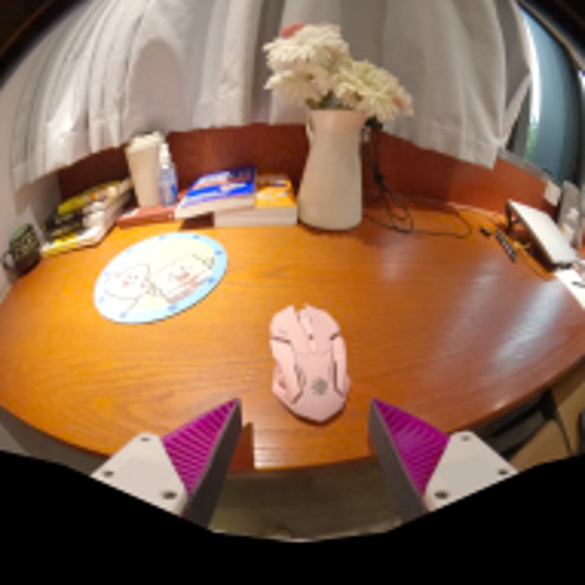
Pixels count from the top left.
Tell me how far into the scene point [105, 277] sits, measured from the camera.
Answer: Seen from the camera, point [105, 277] lies at a depth of 35.2 centimeters.
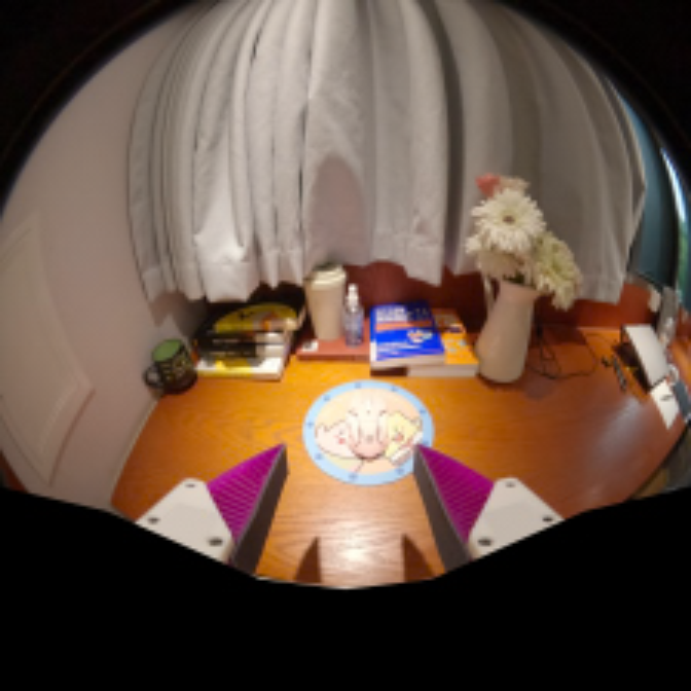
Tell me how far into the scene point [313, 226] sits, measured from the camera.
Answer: Seen from the camera, point [313, 226] lies at a depth of 43.4 centimeters.
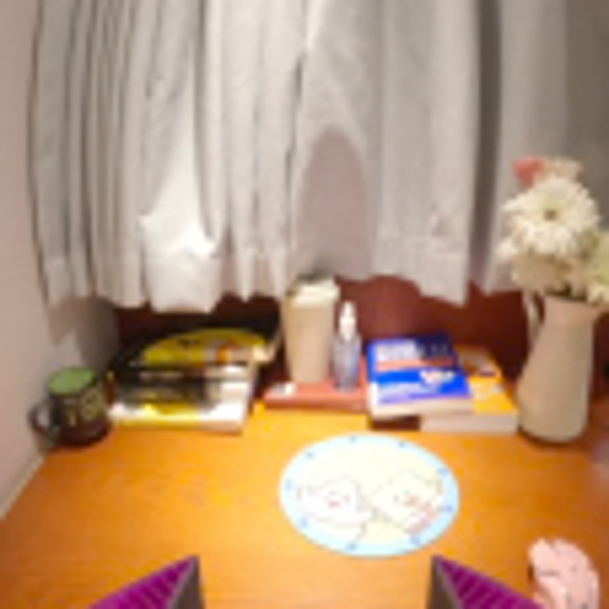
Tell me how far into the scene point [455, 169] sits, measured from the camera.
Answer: Seen from the camera, point [455, 169] lies at a depth of 57.4 centimeters.
